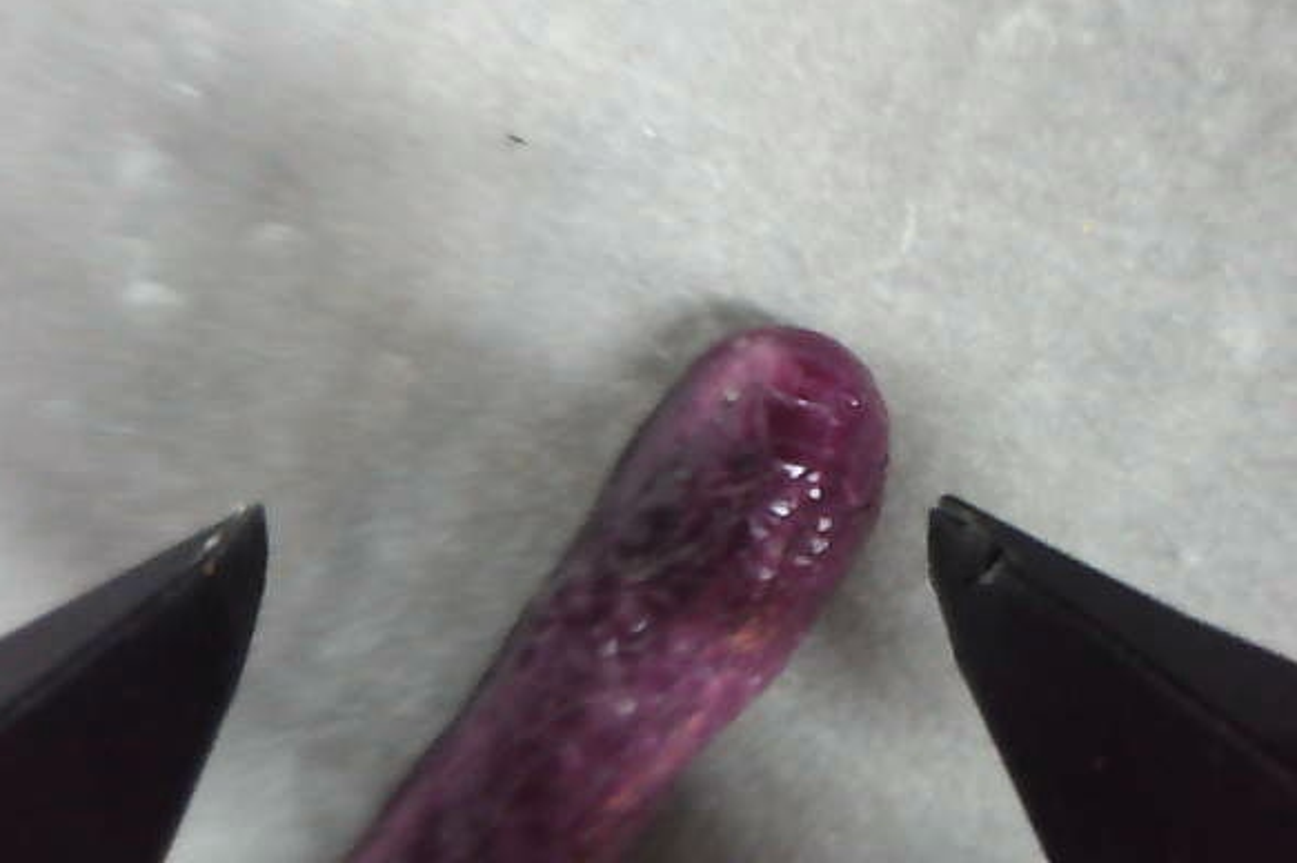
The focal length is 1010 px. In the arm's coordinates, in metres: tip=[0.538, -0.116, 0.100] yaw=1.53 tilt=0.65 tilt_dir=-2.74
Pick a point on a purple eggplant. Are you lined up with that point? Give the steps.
Purple eggplant: at (735, 508)
Spot straight below the gripper: (682, 570)
Offset right in the picture ≈ 0.009 m
Offset up in the picture ≈ 0.009 m
Picture right, in the arm's axes = (cos(yaw), sin(yaw)) = (cos(1.53), sin(1.53)) = (0.041, 0.999)
Picture up, in the arm's axes = (-sin(yaw), cos(yaw)) = (-0.999, 0.041)
Move = offset right * picture right + offset up * picture up = 0.009 * (0.041, 0.999) + 0.009 * (-0.999, 0.041) = (-0.009, 0.009) m
Target = tip + move = (0.538, -0.116) + (-0.009, 0.009) = (0.529, -0.107) m
Distance to move = sqrt((-0.009)^2 + 0.009^2) = 0.013 m
Lined up (within 0.02 m)? 0.013 < 0.02, so yes
